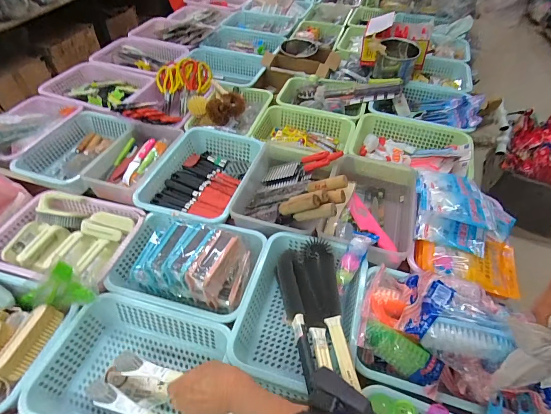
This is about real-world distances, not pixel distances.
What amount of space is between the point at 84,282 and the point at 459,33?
1.68m

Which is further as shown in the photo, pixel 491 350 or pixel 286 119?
pixel 286 119

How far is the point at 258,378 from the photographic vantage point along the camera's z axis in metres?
0.55

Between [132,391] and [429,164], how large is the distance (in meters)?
0.90

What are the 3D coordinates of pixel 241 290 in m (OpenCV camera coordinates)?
(-0.070, 0.176, 0.698)

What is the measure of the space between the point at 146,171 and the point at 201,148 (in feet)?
0.58

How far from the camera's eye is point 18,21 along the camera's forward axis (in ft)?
6.79

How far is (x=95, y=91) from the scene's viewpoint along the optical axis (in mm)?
1247

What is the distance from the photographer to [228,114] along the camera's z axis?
3.578 feet

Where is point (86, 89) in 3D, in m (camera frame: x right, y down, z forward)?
(-0.709, -0.443, 1.256)

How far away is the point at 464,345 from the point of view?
51.4 centimetres

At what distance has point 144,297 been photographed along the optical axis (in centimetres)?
66.1

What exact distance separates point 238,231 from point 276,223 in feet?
0.30

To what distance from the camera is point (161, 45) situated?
148.1 centimetres

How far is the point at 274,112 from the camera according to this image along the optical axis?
3.664 feet

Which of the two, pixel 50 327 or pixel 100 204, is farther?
pixel 100 204

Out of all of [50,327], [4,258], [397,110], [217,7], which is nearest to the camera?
[50,327]

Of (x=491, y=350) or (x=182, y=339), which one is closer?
(x=491, y=350)

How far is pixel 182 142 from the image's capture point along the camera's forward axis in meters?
1.00

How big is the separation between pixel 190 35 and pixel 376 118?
3.306 ft

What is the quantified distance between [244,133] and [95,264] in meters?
0.58

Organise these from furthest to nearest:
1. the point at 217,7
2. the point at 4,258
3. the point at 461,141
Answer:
the point at 217,7 > the point at 461,141 > the point at 4,258

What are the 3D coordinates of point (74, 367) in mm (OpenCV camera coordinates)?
(-376, 300, 627)
